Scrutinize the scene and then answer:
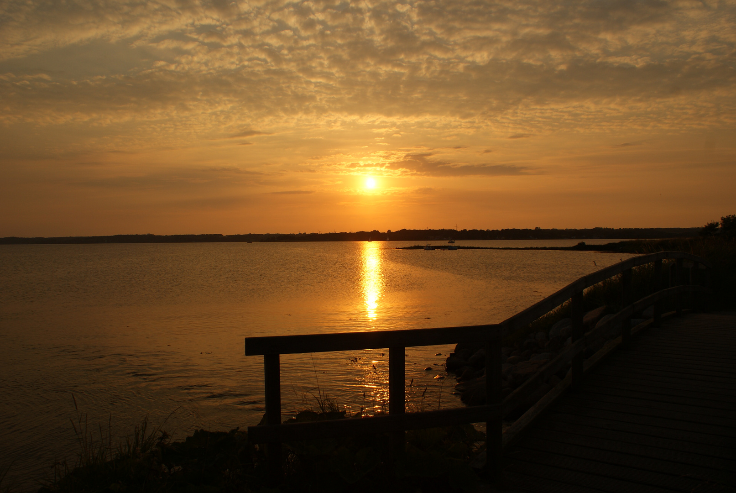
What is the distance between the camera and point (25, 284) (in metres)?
42.3

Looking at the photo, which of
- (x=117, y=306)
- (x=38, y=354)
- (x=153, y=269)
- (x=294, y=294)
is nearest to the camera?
(x=38, y=354)

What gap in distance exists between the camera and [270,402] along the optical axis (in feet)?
11.9

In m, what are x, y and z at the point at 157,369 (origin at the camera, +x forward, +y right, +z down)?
(13.14, -5.60, 3.26)

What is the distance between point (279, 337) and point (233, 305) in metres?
24.7

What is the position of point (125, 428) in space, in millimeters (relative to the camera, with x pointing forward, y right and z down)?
(8750, -4304, 3224)

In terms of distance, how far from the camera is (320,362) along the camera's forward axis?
13016 millimetres

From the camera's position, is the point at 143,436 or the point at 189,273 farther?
the point at 189,273

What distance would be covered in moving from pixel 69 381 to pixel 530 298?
931 inches

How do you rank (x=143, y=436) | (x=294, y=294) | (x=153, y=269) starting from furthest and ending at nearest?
(x=153, y=269), (x=294, y=294), (x=143, y=436)

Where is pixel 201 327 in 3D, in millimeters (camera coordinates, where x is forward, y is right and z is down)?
(20125, -6792, 3284)

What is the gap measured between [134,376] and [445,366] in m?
7.97

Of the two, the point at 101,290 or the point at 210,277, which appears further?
the point at 210,277

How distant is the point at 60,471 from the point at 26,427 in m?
4.04

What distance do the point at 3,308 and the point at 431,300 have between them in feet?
77.6

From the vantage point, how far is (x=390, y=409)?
13.1 feet

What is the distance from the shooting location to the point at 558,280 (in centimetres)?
4109

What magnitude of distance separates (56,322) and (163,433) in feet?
68.5

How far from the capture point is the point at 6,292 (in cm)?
3575

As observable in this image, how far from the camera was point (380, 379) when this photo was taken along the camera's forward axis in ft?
38.3

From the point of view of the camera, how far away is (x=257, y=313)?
78.3 feet

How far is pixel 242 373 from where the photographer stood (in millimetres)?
12398
